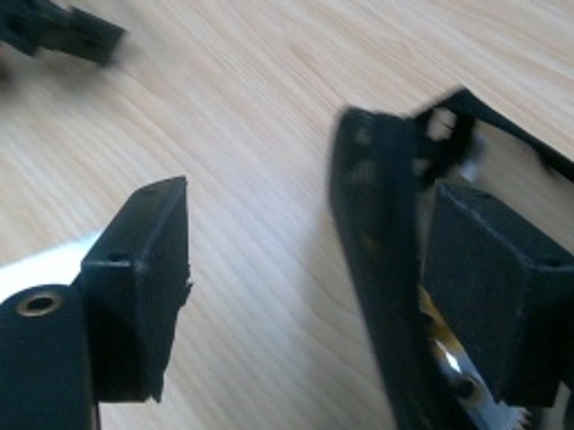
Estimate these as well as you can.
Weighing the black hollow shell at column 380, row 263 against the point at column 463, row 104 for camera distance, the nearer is the black hollow shell at column 380, row 263.
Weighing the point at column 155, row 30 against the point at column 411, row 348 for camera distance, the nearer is the point at column 411, row 348.
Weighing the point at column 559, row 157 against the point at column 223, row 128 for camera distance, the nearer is the point at column 559, row 157.
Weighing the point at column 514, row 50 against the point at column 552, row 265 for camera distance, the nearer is the point at column 552, row 265.
